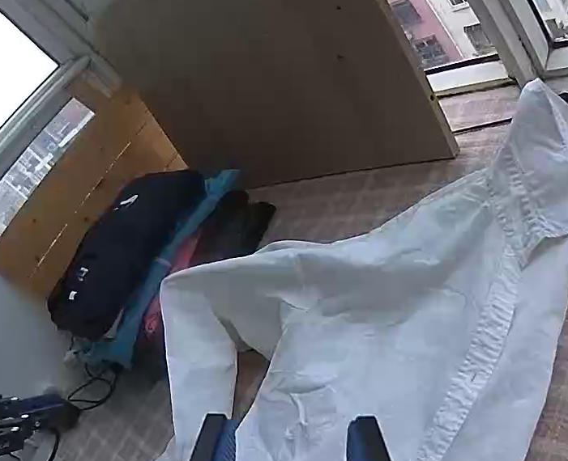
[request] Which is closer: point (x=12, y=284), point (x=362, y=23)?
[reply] point (x=362, y=23)
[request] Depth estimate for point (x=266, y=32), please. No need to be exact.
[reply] roughly 590 mm
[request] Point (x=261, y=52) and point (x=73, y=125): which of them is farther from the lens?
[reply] point (x=73, y=125)
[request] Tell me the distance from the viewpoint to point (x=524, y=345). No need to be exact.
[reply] roughly 326 mm
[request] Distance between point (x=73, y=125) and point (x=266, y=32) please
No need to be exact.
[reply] roughly 487 mm
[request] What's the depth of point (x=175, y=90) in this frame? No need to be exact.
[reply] roughly 790 mm
